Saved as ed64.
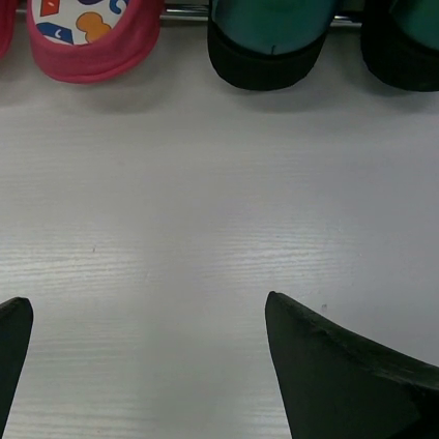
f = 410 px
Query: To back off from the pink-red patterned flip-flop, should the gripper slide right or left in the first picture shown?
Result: right
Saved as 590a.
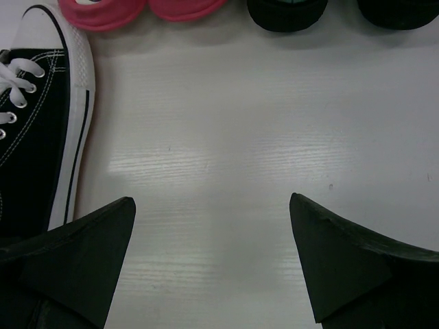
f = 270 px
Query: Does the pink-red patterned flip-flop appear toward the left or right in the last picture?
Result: left
